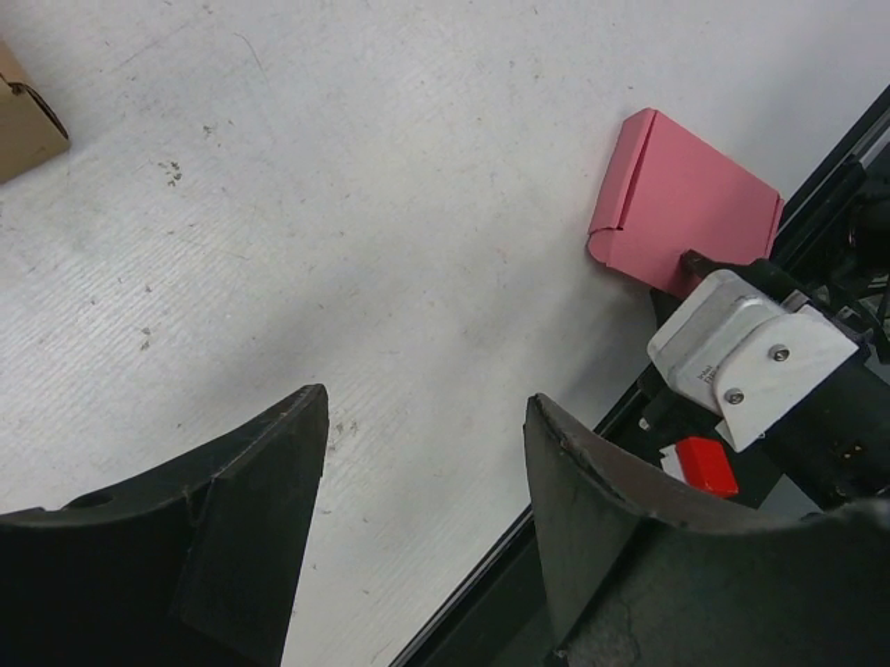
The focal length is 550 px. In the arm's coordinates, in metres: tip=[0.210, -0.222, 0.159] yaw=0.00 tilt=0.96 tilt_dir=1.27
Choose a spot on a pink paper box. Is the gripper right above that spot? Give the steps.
Pink paper box: pixel (675, 198)
Going straight down, the gripper lands at: (327, 375)
Offset right in the picture ≈ 0.203 m
Offset up in the picture ≈ 0.107 m
Picture right, in the arm's axes = (cos(yaw), sin(yaw)) = (cos(0.00), sin(0.00)) = (1.000, 0.000)
Picture up, in the arm's axes = (-sin(yaw), cos(yaw)) = (0.000, 1.000)
Move = offset right × picture right + offset up × picture up = 0.203 × (1.000, 0.000) + 0.107 × (0.000, 1.000) = (0.203, 0.107) m
Target = tip + move = (0.210, -0.222) + (0.203, 0.107) = (0.413, -0.115) m
Length of the move = √(0.203² + 0.107²) = 0.229 m
Lined up (within 0.02 m)? 0.229 ≥ 0.02, so no
